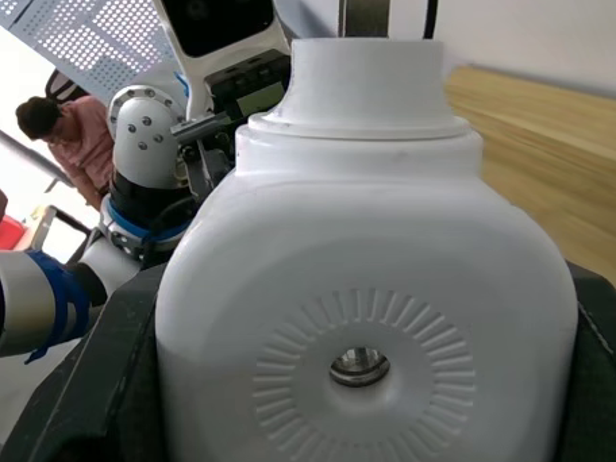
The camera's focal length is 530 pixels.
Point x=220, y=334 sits 6.8 centimetres from the camera.
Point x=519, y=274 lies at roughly 6.8 centimetres from the camera.
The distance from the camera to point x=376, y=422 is 7.3 centimetres.
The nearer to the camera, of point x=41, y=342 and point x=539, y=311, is point x=539, y=311.
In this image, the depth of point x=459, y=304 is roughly 6.8 centimetres.
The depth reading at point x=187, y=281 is 6.7 centimetres.
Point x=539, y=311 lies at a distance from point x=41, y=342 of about 33.6 centimetres.
